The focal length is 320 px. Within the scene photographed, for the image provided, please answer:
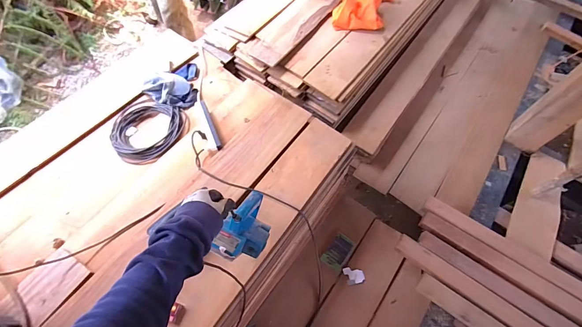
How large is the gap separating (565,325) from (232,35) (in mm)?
1908

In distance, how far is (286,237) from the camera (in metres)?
1.146

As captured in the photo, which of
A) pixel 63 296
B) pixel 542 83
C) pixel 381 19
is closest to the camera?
pixel 63 296

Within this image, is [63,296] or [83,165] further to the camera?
[83,165]

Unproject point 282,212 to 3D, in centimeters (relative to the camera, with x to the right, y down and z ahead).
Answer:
(-3.1, 17.6, 114.5)

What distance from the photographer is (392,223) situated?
228.9cm

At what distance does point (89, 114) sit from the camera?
139.5cm

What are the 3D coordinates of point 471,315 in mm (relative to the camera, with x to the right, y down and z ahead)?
(689, 583, 1210)

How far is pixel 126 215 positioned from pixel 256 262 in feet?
1.744

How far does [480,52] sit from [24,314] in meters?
2.735

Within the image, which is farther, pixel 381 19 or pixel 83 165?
pixel 381 19

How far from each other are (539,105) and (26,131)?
91.08 inches

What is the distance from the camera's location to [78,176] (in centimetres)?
124.7

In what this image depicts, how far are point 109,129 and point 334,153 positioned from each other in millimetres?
957

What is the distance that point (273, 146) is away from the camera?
4.185 feet

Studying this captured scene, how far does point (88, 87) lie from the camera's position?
1.474m

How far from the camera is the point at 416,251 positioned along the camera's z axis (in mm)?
1308

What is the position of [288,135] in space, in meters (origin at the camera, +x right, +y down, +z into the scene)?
(-0.010, -0.116, 1.313)

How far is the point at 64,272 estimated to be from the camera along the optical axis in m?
1.045

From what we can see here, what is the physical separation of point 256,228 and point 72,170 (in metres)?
0.870

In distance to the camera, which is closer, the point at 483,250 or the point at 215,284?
the point at 215,284

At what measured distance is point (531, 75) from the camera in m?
1.937

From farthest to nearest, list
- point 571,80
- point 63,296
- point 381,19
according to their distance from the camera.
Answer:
point 381,19
point 571,80
point 63,296
